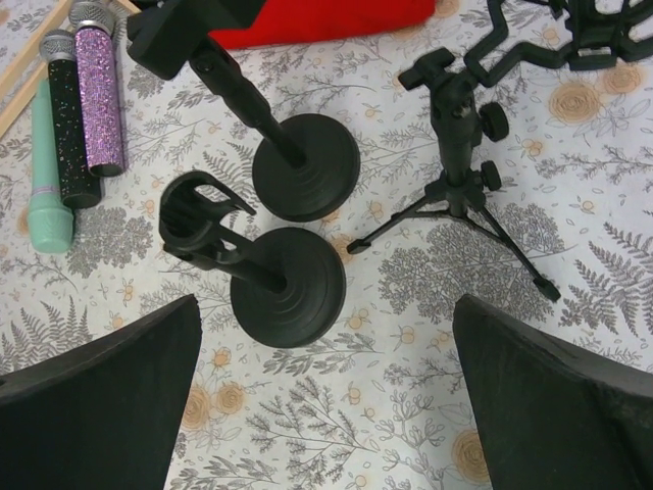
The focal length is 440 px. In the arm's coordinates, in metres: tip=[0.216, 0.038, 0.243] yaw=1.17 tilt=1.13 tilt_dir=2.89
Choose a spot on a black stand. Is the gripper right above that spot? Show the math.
Black stand: pixel (287, 271)
Spot straight below the gripper: (417, 334)
Error right in the image ≈ -0.111 m
Error up in the image ≈ 0.057 m
Image right, in the arm's axes = (cos(yaw), sin(yaw)) = (cos(1.17), sin(1.17)) = (0.390, 0.921)
Image up, in the arm's axes = (-sin(yaw), cos(yaw)) = (-0.921, 0.390)
Move = error right × image right + error up × image up = -0.111 × (0.390, 0.921) + 0.057 × (-0.921, 0.390) = (-0.096, -0.080) m
Target = tip + move = (0.216, 0.038) + (-0.096, -0.080) = (0.120, -0.042) m
Length of the move = √((-0.096)² + (-0.080)²) = 0.125 m
Lined up (within 0.02 m)? 0.125 ≥ 0.02, so no
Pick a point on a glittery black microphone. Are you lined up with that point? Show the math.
Glittery black microphone: pixel (80, 184)
Spot straight below the gripper: (417, 334)
Error right in the image ≈ -0.357 m
Error up in the image ≈ 0.167 m
Image right, in the arm's axes = (cos(yaw), sin(yaw)) = (cos(1.17), sin(1.17)) = (0.390, 0.921)
Image up, in the arm's axes = (-sin(yaw), cos(yaw)) = (-0.921, 0.390)
Move = error right × image right + error up × image up = -0.357 × (0.390, 0.921) + 0.167 × (-0.921, 0.390) = (-0.293, -0.264) m
Target = tip + move = (0.216, 0.038) + (-0.293, -0.264) = (-0.077, -0.226) m
Length of the move = √((-0.293)² + (-0.264)²) = 0.394 m
Lined up (within 0.02 m)? 0.394 ≥ 0.02, so no
